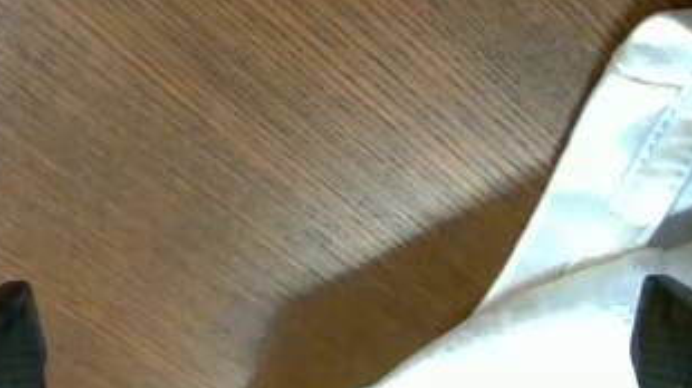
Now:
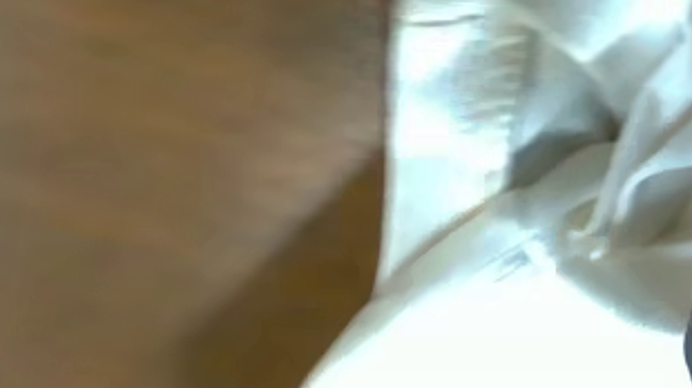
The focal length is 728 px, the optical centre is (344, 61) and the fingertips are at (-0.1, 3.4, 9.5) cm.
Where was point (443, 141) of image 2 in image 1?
[607, 186]
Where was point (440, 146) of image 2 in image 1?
[604, 190]
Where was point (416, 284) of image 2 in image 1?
[537, 306]
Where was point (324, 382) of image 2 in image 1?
[410, 375]
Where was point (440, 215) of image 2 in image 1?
[573, 253]
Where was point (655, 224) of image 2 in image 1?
out of view
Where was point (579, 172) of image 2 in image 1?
out of view
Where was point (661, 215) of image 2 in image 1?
out of view
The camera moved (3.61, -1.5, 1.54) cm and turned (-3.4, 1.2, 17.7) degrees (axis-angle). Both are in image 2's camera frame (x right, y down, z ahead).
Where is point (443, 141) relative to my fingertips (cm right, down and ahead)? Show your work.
In image 1: (607, 186)
Lens distortion: small
Without the rotation = (607, 186) rotated by (3.4, -1.2, -17.7) degrees = (607, 60)
Parallax in x = 607 - 443 = 164 px
Pixels from centre = 607 - 344 = 263 px
Depth = (focal length × move right - pixels from centre × move ahead) / parallax = (728 × 3.61 - 263 × 1.54) / 164 = (2628.08 - 405.02) / 164 = 2223.06 / 164 = 13.6 cm
Right of the camera = (x - centre x) × depth / focal length = (443 - 344) × 13.6 / 728 = 1.8 cm
Down from the camera = (y - centre y) × depth / focal length = (141 - 61) × 13.6 / 728 = 1.5 cm
Offset = (right, down, depth) - fingertips = (1.8, 1.5, 13.6) - (-0.1, 3.4, 9.5) = (1.9, -1.9, 4.1) cm
Between the fingers? no
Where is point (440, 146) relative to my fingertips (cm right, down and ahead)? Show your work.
In image 1: (604, 190)
Lens distortion: small
Without the rotation = (604, 190) rotated by (3.4, -1.2, -17.7) degrees = (606, 64)
Parallax in x = 606 - 440 = 166 px
Pixels from centre = 606 - 344 = 262 px
Depth = (focal length × move right - pixels from centre × move ahead) / parallax = (728 × 3.61 - 262 × 1.54) / 166 = (2628.08 - 403.48) / 166 = 2224.6 / 166 = 13.4 cm
Right of the camera = (x - centre x) × depth / focal length = (440 - 344) × 13.4 / 728 = 1.8 cm
Down from the camera = (y - centre y) × depth / focal length = (146 - 61) × 13.4 / 728 = 1.6 cm
Offset = (right, down, depth) - fingertips = (1.8, 1.6, 13.4) - (-0.1, 3.4, 9.5) = (1.9, -1.8, 3.9) cm
Between the fingers? no
